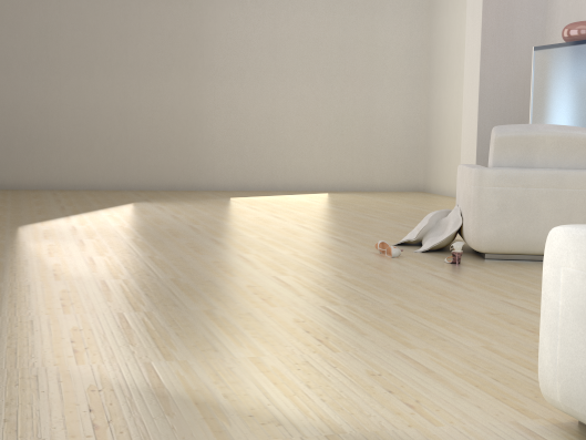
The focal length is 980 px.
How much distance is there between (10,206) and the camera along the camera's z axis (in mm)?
9206

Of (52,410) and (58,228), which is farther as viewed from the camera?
(58,228)

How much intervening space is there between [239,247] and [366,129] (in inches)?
247

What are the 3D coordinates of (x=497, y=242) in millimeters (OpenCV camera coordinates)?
(1272, 138, 6050)

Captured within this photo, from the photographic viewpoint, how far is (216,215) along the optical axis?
877 cm

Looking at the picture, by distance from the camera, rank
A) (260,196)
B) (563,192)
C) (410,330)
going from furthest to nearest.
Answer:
(260,196) → (563,192) → (410,330)

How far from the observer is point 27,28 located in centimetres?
1130

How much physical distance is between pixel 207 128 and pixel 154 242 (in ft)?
17.7

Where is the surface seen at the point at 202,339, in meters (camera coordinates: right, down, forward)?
(-0.34, 0.45, 3.71)

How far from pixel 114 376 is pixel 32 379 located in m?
0.25

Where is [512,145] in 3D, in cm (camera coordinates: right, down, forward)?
(136, -46, 607)

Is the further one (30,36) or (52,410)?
(30,36)

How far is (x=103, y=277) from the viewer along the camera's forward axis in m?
5.14

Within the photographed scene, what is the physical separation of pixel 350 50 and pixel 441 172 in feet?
6.27

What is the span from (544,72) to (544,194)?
2.77 m

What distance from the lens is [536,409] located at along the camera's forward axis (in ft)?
9.33

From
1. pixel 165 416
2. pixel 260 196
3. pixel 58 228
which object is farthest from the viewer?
pixel 260 196

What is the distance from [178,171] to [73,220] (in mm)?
3888

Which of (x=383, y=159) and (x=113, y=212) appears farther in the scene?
(x=383, y=159)

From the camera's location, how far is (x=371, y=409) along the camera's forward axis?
9.25ft

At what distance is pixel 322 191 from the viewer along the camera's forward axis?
12427 millimetres

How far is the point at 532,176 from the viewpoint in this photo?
5988mm

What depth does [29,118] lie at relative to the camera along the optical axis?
37.4 ft
